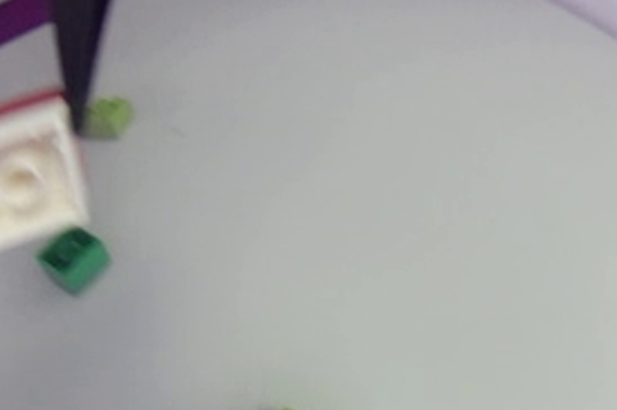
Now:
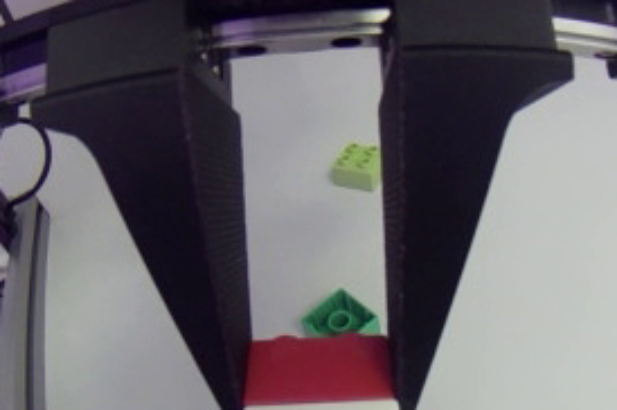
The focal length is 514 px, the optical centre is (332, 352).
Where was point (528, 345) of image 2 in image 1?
[253, 251]
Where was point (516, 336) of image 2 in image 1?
[242, 244]
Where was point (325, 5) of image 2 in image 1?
moved
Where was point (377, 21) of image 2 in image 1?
out of view
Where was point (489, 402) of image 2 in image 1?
[214, 307]
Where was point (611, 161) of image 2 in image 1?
[358, 81]
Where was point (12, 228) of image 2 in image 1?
out of view
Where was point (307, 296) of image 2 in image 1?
[50, 242]
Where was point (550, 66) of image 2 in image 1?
moved
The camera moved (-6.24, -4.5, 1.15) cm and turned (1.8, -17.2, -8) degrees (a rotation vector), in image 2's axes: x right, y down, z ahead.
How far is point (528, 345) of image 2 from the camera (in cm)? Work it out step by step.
Same point in image 1: (253, 251)
Lens distortion: too large to triangulate
Depth ≈ 28.1 cm
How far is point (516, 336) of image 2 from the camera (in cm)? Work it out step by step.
Same point in image 1: (242, 244)
Lens distortion: too large to triangulate
Depth ≈ 28.5 cm
